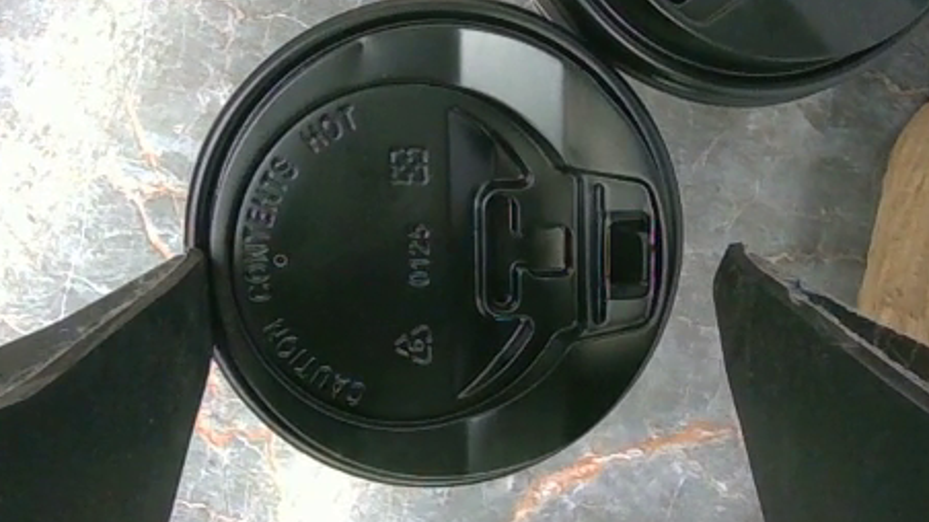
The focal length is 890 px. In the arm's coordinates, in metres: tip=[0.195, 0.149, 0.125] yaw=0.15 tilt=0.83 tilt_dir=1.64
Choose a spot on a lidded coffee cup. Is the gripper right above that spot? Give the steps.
Lidded coffee cup: at (370, 171)
Where the gripper would land: (465, 273)
Offset right in the picture ≈ -0.016 m
Offset up in the picture ≈ 0.018 m
Picture right, in the arm's axes = (cos(yaw), sin(yaw)) = (cos(0.15), sin(0.15)) = (0.989, 0.149)
Picture up, in the arm's axes = (-sin(yaw), cos(yaw)) = (-0.149, 0.989)
Move = offset right × picture right + offset up × picture up = -0.016 × (0.989, 0.149) + 0.018 × (-0.149, 0.989) = (-0.019, 0.015) m
Goal = tip + move = (0.195, 0.149) + (-0.019, 0.015) = (0.176, 0.164) m
Length of the move = √((-0.019)² + 0.015²) = 0.024 m
Lined up (within 0.02 m)? 0.024 ≥ 0.02, so no
